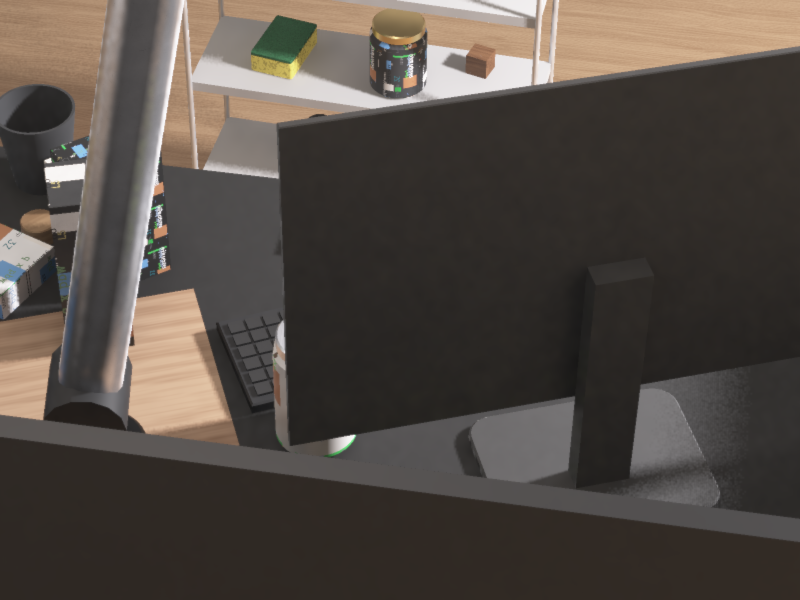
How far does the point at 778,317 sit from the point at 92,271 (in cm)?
64.9

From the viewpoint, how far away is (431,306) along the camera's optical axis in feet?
6.311

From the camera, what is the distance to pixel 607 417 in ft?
6.705

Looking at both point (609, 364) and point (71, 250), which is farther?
point (71, 250)

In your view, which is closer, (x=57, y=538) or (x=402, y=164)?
(x=57, y=538)

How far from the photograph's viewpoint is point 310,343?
6.290ft

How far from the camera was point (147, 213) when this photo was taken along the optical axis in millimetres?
1892

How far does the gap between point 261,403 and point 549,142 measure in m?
0.503

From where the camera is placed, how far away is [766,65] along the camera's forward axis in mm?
1829

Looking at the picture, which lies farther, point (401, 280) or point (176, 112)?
point (176, 112)

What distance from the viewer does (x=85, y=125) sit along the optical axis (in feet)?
12.717

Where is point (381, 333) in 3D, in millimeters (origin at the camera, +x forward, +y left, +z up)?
(1931, 17, -30)

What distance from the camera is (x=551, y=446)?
84.40 inches

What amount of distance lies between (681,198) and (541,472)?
35.1 centimetres

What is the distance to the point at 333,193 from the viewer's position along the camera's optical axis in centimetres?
180.5

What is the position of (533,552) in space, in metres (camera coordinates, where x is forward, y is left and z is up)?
(1.444, -0.090, -0.169)

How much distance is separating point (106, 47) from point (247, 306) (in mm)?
585
